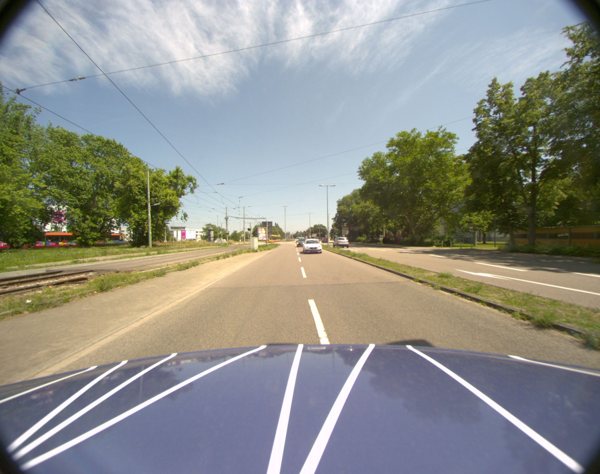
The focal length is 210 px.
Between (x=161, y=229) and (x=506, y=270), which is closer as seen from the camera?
(x=506, y=270)

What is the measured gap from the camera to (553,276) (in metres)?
8.71

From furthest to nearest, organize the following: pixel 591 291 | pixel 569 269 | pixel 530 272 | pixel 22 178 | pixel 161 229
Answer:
1. pixel 161 229
2. pixel 22 178
3. pixel 569 269
4. pixel 530 272
5. pixel 591 291

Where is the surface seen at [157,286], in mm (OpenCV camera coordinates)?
(-5069, 1662, 7457)

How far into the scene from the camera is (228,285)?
298 inches

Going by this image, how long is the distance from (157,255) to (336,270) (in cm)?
1727

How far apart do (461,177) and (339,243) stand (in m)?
23.1

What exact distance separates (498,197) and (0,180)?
4850 cm

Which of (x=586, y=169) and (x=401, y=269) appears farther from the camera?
(x=586, y=169)

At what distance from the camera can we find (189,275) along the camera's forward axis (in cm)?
951

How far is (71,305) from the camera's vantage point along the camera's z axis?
5.11 metres

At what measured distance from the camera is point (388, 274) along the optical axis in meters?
8.89

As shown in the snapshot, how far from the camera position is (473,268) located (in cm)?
1081

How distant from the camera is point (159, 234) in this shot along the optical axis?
1276 inches

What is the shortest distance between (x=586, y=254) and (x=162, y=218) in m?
42.2

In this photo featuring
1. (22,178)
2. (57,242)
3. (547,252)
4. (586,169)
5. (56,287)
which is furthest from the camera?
(57,242)

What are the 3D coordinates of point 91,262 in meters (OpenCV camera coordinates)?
(-13.74, 1.52, 13.78)

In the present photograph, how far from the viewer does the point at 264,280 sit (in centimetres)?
854

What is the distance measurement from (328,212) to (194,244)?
2764 cm

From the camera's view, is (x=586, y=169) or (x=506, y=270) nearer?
(x=506, y=270)

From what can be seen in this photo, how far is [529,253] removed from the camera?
689 inches

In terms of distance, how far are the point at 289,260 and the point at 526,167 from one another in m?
20.6

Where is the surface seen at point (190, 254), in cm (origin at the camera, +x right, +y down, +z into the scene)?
(-1158, 157, 2203)
